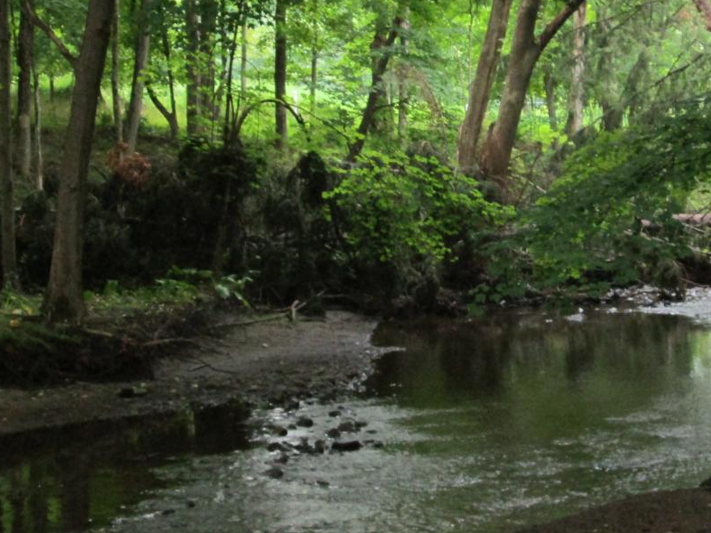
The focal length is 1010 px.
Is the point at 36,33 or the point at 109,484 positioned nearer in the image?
the point at 109,484

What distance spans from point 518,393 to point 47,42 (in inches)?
693

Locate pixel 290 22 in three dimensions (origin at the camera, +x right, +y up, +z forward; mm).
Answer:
(-1442, 5448, 22759)

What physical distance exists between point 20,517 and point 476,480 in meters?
4.04

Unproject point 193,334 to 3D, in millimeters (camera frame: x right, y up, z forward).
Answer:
(-2551, -1070, 16229)

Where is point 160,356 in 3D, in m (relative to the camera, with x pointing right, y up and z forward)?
(-2.87, -1.33, 15.19)

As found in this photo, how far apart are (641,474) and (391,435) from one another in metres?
3.12

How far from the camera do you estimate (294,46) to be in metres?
27.6

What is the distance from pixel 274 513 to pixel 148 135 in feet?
76.7

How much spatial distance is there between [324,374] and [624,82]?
17646mm

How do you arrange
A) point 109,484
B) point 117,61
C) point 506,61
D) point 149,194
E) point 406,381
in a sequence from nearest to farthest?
point 109,484 < point 406,381 < point 149,194 < point 117,61 < point 506,61

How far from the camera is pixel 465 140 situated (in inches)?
1029

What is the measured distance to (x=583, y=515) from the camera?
315 inches

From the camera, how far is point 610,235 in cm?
974

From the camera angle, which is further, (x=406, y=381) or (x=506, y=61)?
(x=506, y=61)

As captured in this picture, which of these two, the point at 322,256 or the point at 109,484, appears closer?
the point at 109,484

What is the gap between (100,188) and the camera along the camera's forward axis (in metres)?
19.0

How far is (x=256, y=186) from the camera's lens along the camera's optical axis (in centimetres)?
1933

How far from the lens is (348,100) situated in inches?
1226

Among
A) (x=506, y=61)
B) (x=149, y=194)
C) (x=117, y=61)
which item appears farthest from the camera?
(x=506, y=61)

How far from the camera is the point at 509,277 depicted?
10.5 m

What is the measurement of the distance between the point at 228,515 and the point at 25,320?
238 inches

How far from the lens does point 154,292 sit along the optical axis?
685 inches
